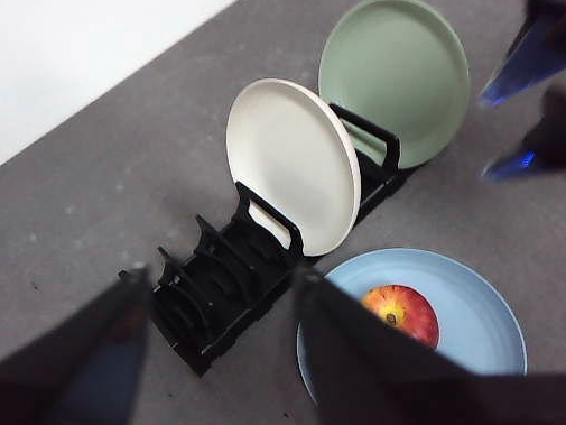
Operator: To make the centring error on the red apple worse, should the camera be rotated left or right?
Robot: left
Operator: If the left and right halves of the photo were swapped, would the red apple end up in the right half?
Robot: no
